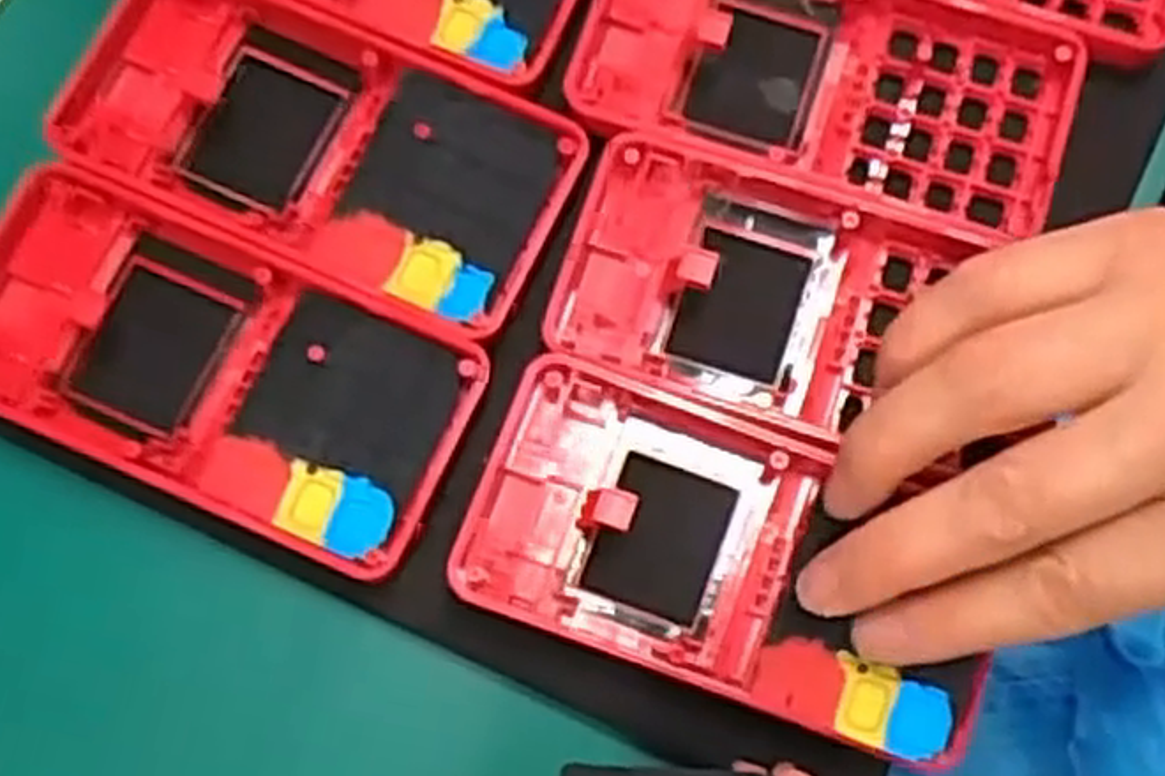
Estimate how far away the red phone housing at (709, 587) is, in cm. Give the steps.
Endpoints: (478, 483), (985, 671)
Actual span ~ 12.5 cm
Span in pixels = sqrt((985 - 478)**2 + (671 - 483)**2) = 541 px
Focal length ~ 1310 px
Distance = focal length * actual span / span in pixels = 1310 * 12.5 / 541 = 30.3 cm
